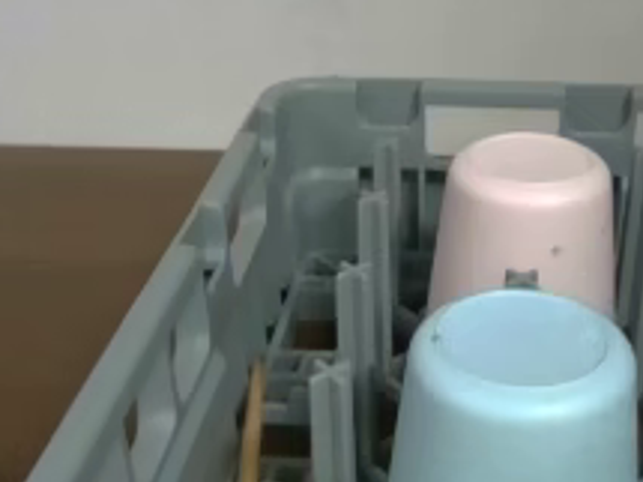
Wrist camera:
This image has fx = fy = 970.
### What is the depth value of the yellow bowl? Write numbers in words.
No yellow bowl in this image.

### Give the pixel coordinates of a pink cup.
column 524, row 217

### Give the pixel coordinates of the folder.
No folder in this image.

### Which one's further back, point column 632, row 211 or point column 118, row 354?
Point column 632, row 211.

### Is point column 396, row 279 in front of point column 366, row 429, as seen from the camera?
No.

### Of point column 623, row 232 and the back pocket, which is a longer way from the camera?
Not in frame.

